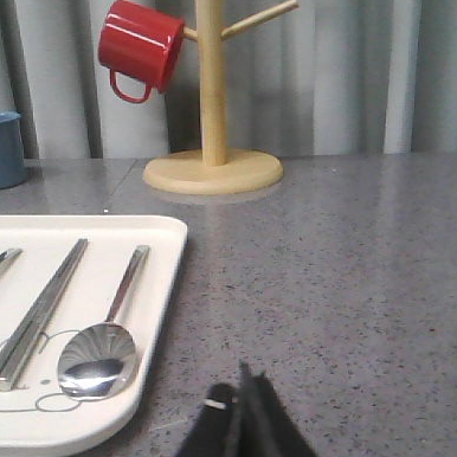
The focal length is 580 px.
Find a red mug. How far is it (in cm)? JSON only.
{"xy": [142, 39], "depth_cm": 55.5}
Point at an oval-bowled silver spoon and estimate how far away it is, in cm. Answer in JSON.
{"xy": [97, 361], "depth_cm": 28.2}
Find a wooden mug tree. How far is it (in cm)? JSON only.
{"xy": [213, 169], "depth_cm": 60.1}
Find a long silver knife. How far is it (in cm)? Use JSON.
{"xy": [2, 374], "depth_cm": 28.0}
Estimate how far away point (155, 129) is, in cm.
69.7
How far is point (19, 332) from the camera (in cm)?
31.9
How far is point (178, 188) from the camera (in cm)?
56.9
